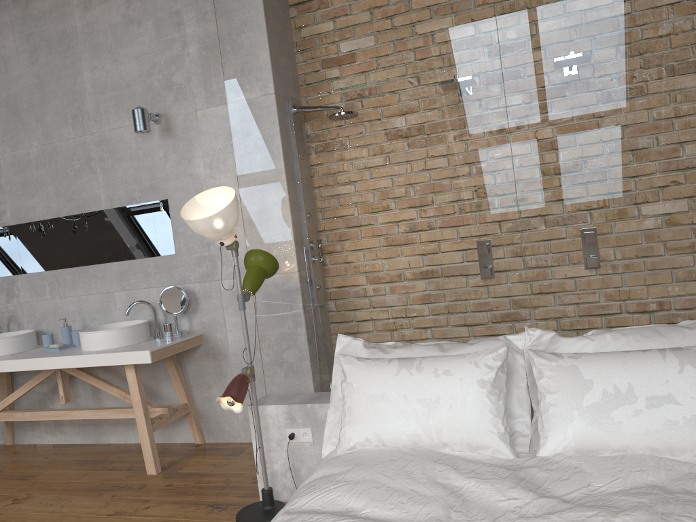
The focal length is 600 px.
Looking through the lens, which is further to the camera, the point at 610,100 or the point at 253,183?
the point at 253,183

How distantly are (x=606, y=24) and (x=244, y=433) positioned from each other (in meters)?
3.18

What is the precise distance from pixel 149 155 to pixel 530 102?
260 centimetres

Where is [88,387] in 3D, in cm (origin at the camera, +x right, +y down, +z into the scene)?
(-192, 94, 445)

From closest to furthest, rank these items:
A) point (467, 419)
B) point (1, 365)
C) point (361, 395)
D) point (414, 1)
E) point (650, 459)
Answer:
1. point (650, 459)
2. point (467, 419)
3. point (361, 395)
4. point (414, 1)
5. point (1, 365)

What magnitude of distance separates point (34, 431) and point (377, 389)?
3469 millimetres

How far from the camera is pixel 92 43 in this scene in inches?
165

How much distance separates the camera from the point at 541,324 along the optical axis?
2755mm

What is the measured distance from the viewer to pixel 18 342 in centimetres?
423

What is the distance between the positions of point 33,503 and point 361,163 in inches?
105

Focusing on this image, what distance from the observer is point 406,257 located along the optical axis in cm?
294

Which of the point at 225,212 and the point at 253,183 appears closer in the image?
the point at 225,212

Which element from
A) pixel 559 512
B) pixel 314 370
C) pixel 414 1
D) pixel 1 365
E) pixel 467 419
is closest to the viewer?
pixel 559 512

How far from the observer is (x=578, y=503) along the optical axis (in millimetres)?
1841

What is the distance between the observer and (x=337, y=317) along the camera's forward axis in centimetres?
308

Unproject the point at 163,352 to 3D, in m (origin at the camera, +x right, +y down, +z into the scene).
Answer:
(-1.13, 0.56, 3.68)

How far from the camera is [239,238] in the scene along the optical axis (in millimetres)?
3942

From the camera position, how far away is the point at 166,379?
13.8 ft

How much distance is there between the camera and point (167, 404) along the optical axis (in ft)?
13.9

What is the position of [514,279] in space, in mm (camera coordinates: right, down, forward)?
(769, 83, 2777)

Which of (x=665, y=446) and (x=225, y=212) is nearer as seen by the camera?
(x=665, y=446)

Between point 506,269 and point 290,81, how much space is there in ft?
4.68

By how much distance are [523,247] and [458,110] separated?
2.30 ft
